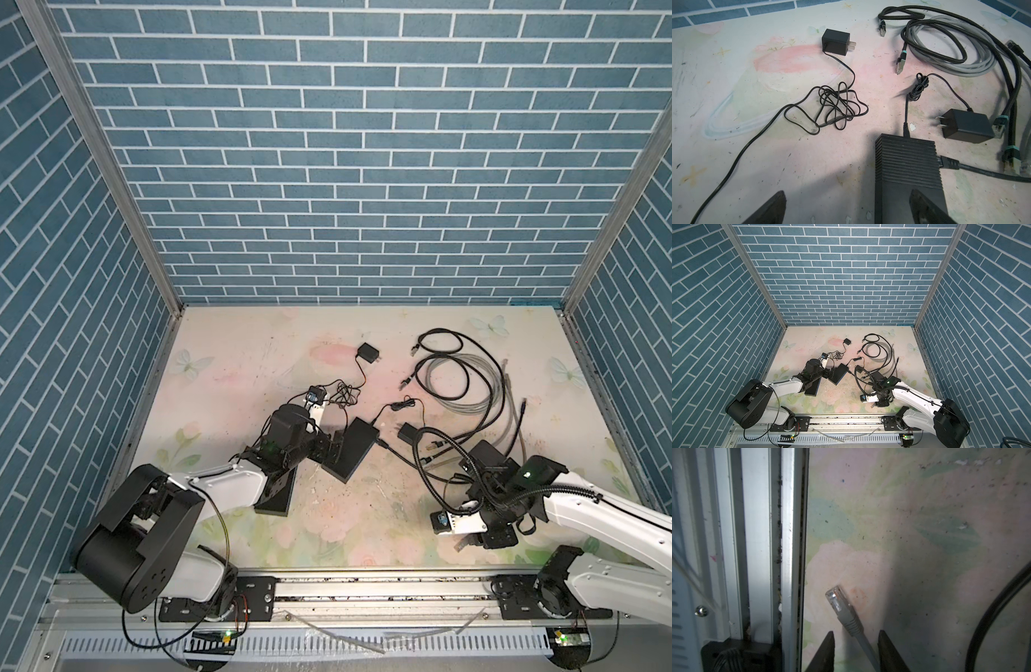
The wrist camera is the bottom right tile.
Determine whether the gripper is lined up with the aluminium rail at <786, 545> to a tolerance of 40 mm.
no
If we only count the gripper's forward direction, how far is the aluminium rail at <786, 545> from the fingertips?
approx. 38 mm
